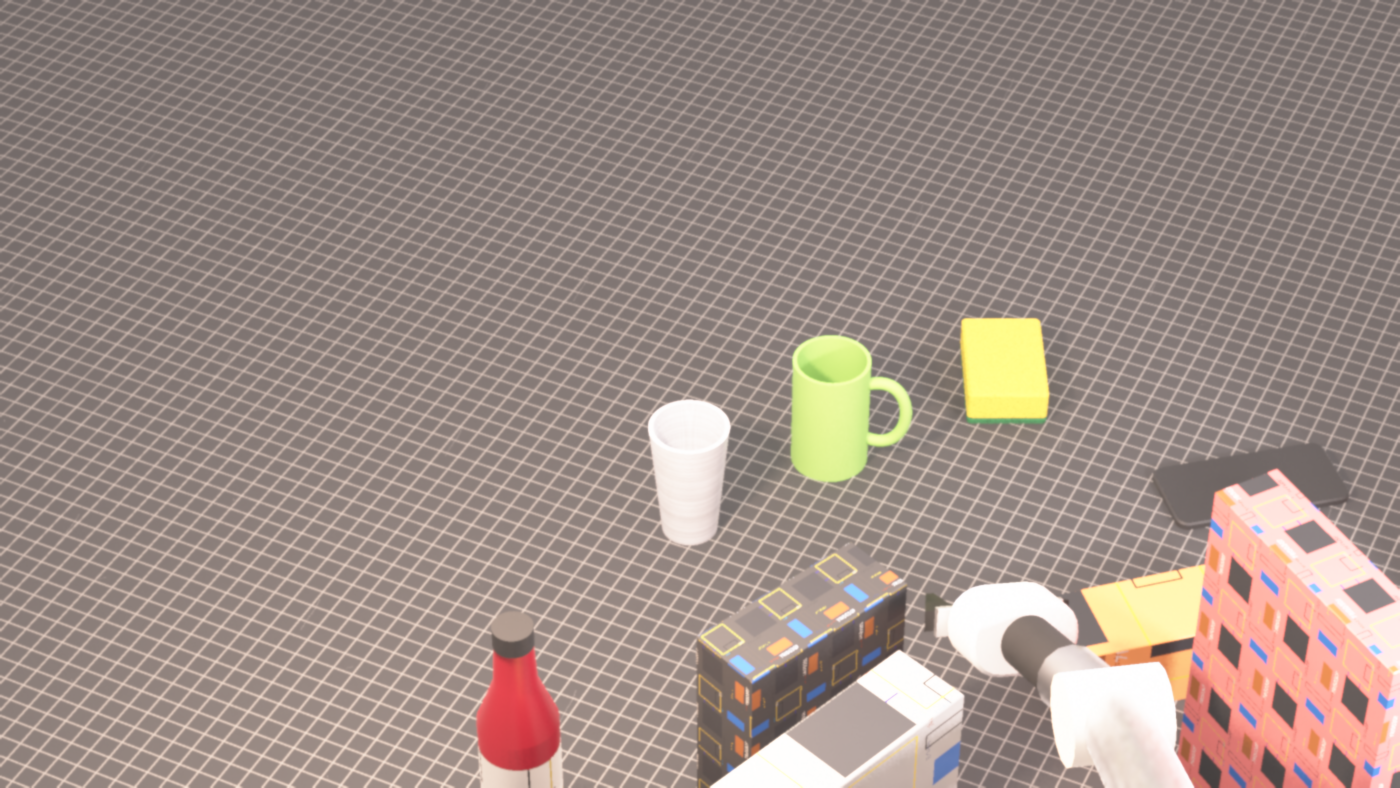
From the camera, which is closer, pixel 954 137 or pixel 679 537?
pixel 679 537

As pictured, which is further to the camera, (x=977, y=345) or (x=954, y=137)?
(x=954, y=137)

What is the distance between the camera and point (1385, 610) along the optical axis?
203.2 cm

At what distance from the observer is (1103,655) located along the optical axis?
7.556ft

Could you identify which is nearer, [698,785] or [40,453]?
[698,785]

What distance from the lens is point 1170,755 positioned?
1.857m

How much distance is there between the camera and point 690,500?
8.075 ft

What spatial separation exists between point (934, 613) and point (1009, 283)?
0.666 metres

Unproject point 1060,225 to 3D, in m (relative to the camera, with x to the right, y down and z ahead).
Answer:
(0.341, -0.159, 2.835)

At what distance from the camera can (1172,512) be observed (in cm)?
251.9

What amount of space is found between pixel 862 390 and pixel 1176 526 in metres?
0.287

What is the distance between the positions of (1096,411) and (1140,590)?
307 mm

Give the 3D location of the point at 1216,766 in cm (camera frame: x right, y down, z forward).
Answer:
(38.7, 27.9, 224.9)

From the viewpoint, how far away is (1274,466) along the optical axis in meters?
2.560

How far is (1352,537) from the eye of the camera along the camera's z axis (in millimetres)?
2505

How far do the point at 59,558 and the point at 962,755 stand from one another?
76.8 centimetres

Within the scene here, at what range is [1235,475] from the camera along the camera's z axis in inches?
100.46
